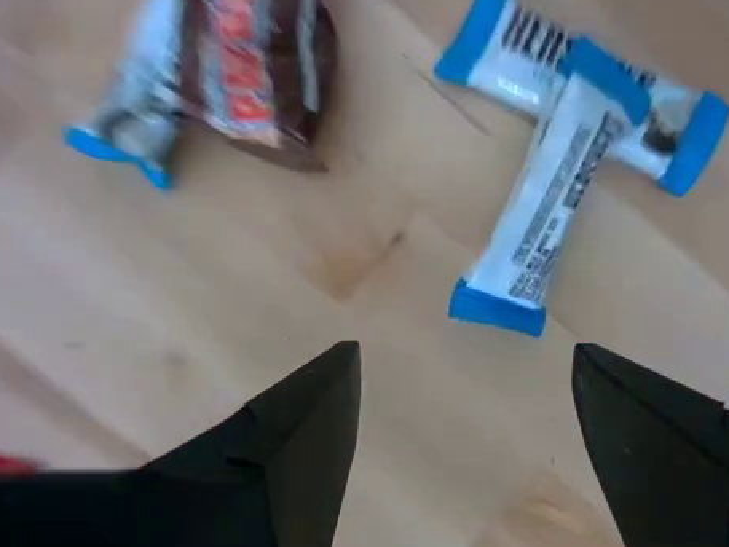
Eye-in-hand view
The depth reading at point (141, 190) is 18.7 cm.
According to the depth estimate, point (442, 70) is 16.8 cm from the camera.
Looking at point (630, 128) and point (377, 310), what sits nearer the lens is point (630, 128).
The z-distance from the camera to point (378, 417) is 18.5 cm.
